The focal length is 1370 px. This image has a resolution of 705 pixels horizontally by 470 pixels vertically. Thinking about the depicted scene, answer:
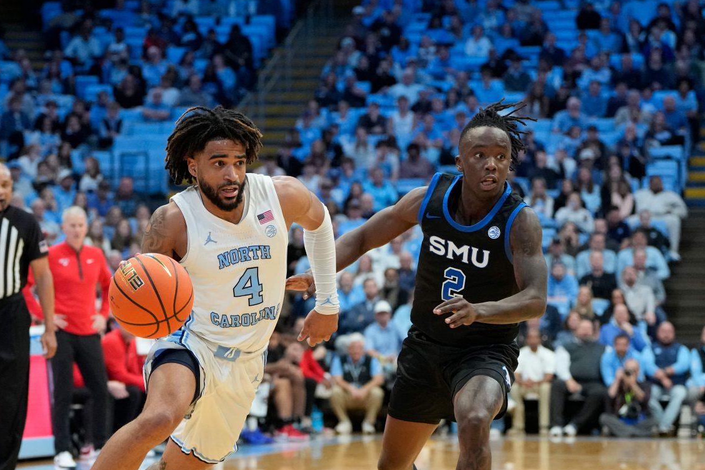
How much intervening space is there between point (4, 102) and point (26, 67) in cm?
136

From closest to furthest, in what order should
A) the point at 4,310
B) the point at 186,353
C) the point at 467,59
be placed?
1. the point at 186,353
2. the point at 4,310
3. the point at 467,59

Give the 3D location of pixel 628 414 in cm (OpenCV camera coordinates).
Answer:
(326, 212, 1614)

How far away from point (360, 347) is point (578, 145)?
5566 mm

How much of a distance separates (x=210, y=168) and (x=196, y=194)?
0.18 meters

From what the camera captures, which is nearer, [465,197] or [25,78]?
[465,197]

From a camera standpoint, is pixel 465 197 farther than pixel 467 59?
No

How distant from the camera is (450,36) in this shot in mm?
23965

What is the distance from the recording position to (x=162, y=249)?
5649mm

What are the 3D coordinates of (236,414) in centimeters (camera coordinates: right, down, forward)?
(-49, 75, 575)

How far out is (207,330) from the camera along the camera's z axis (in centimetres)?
570

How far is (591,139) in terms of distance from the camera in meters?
19.7

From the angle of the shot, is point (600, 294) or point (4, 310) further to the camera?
point (600, 294)

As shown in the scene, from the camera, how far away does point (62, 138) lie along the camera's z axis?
22120mm

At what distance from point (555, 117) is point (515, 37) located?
313cm

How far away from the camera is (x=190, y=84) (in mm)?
23307

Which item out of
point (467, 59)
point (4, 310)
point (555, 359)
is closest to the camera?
point (4, 310)

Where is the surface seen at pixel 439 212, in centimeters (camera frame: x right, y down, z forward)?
(38, -10, 606)

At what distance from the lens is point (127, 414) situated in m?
13.3

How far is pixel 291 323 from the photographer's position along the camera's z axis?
16.7 metres

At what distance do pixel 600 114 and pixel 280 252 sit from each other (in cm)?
1577

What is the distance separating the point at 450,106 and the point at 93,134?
580 cm

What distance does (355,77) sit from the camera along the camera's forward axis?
23311mm
